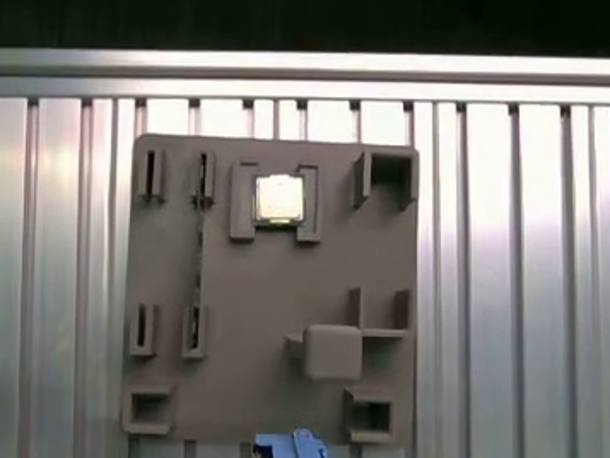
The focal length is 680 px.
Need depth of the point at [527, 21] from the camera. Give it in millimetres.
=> The range from the camera to the point at [527, 21] is 1425 mm.
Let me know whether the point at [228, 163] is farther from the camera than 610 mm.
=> no
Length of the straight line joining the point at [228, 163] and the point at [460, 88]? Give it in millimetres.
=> The direct distance between the point at [228, 163] and the point at [460, 88] works out to 184 mm.
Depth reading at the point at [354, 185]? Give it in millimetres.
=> Relative to the camera, the point at [354, 185] sits at a depth of 493 mm.
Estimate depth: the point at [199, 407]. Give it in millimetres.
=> The point at [199, 407] sits 462 mm from the camera.
